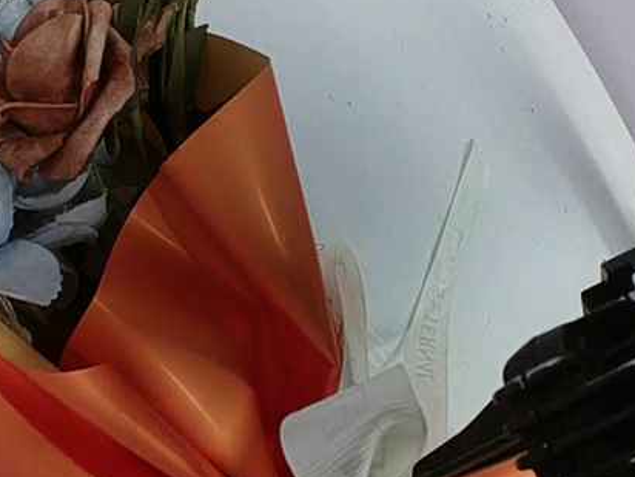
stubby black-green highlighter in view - N
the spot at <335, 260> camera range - 26.8 cm
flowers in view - Y
